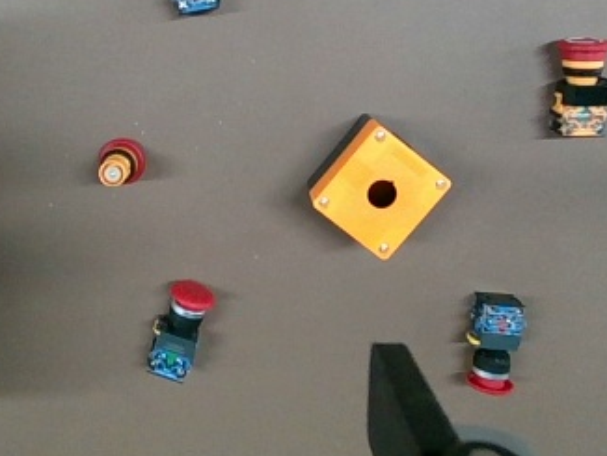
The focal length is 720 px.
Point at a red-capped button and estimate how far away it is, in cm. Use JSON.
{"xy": [188, 295], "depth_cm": 58.7}
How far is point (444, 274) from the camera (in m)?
0.601
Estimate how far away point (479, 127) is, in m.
0.579
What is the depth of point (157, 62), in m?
0.579
